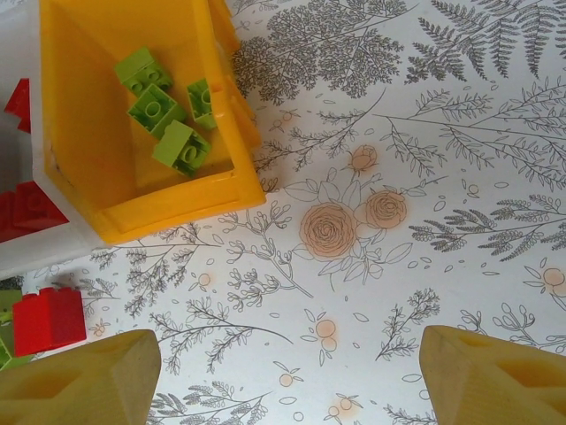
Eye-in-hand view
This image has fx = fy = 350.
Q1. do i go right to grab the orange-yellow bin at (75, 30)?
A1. nope

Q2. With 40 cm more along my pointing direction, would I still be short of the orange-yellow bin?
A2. nope

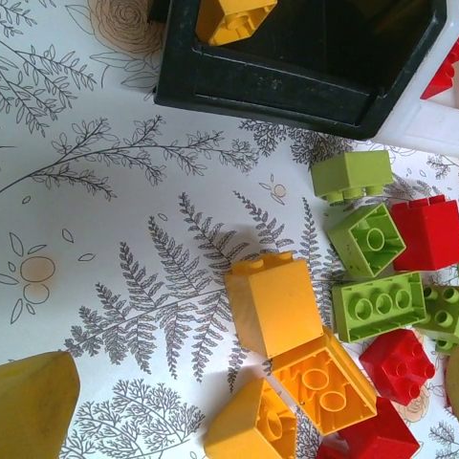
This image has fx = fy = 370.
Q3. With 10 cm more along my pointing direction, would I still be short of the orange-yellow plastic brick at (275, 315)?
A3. nope

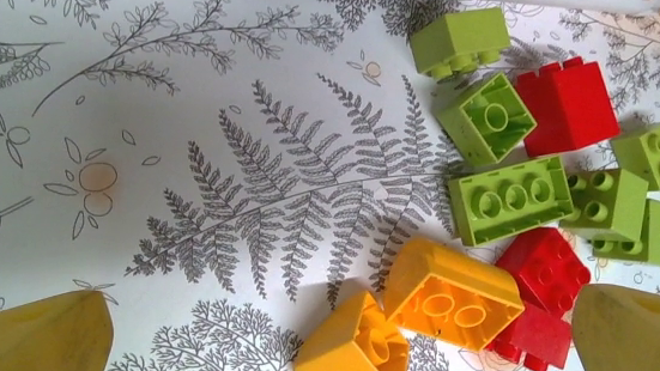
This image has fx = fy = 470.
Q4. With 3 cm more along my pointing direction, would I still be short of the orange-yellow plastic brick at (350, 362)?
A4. yep

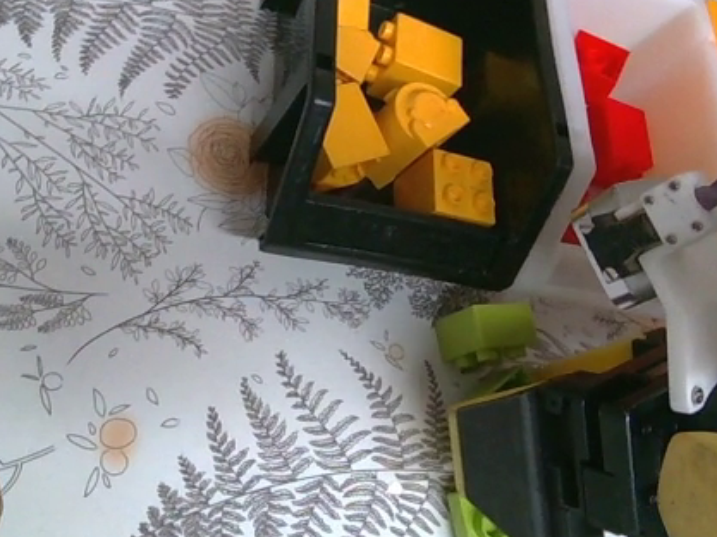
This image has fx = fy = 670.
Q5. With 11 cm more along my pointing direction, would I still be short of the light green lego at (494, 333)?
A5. yep

